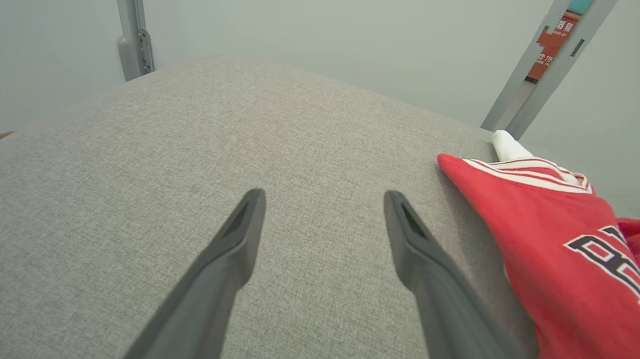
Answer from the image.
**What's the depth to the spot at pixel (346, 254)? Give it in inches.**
8.2 inches

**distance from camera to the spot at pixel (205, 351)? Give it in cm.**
6.0 centimeters

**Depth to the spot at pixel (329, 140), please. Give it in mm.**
309 millimeters

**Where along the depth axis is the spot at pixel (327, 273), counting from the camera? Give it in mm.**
197 millimeters

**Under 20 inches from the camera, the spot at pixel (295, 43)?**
no

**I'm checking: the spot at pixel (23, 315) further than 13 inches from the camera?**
no

